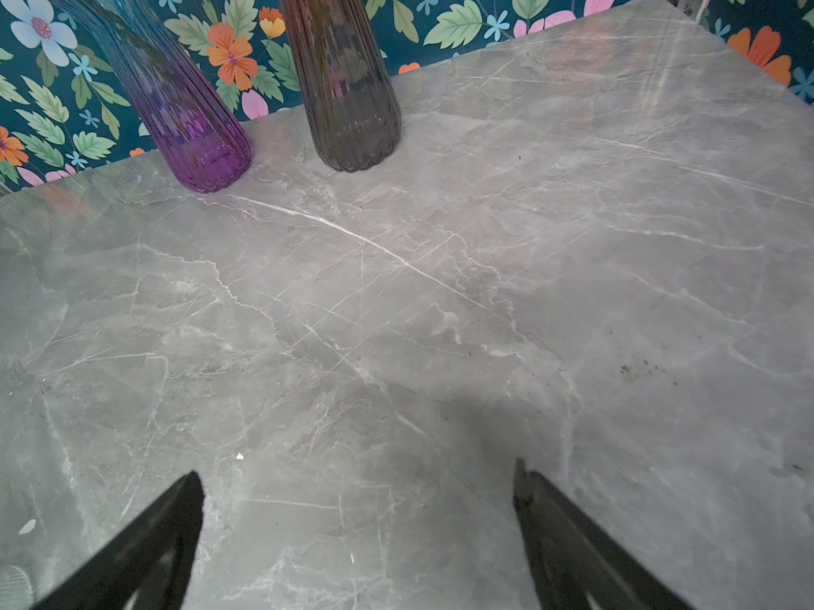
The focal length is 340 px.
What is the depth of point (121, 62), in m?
0.347
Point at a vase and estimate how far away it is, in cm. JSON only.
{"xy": [344, 79], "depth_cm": 32.3}
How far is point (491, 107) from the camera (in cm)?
38.3
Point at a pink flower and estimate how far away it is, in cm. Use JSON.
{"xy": [252, 102], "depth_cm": 56.2}
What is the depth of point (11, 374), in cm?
36.5
